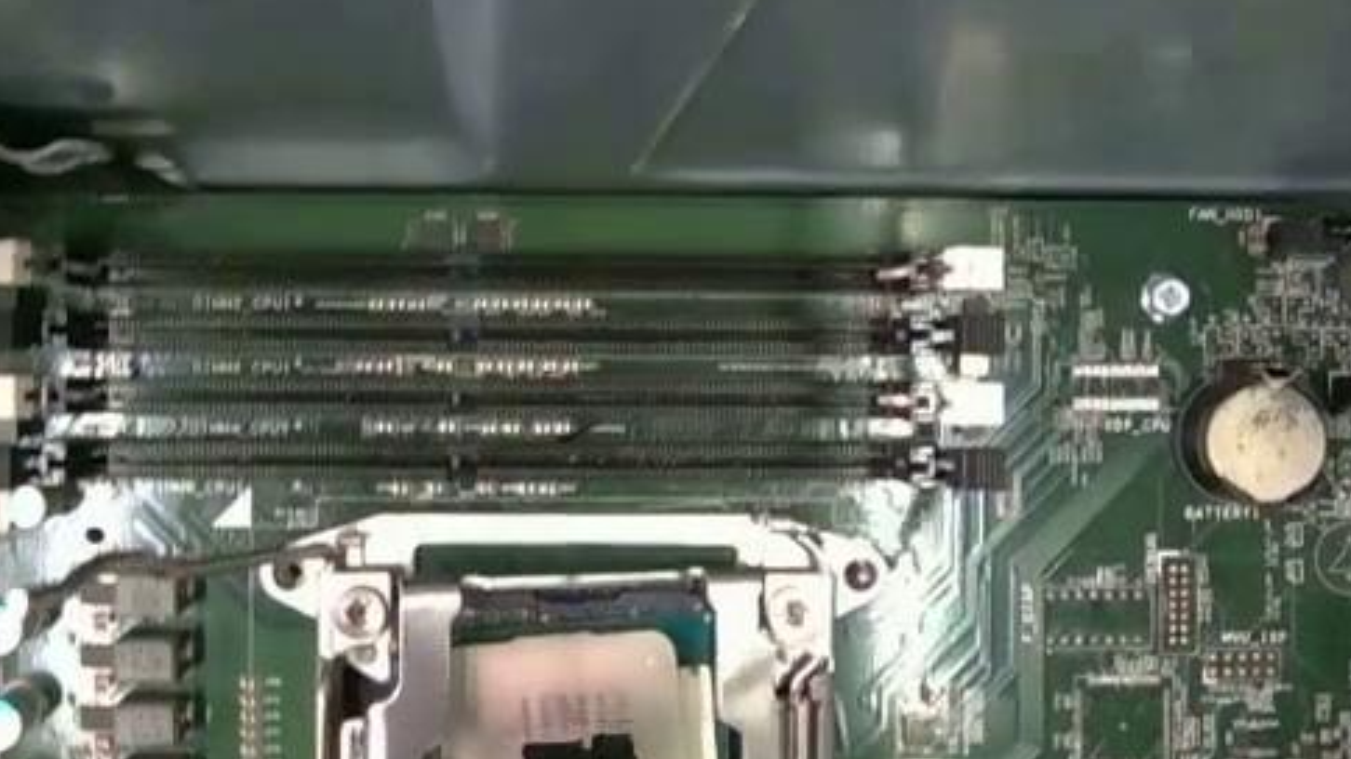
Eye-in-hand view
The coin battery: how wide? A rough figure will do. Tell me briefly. 2 cm
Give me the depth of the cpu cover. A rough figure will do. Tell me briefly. Approximately 18 cm.
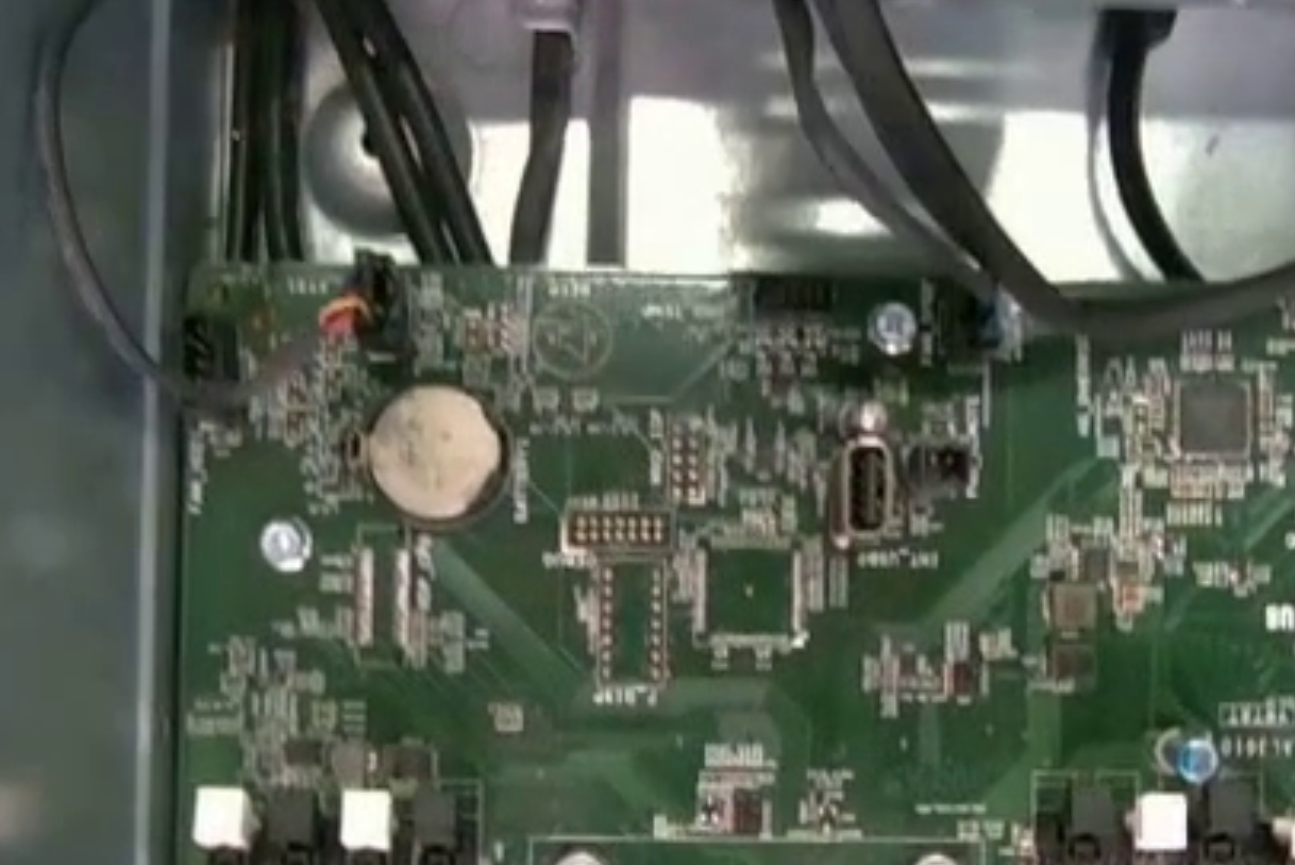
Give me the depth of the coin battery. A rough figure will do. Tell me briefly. Approximately 19 cm.
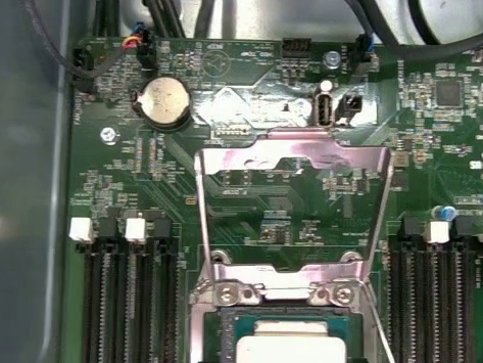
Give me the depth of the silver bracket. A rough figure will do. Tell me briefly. Approximately 16 cm.
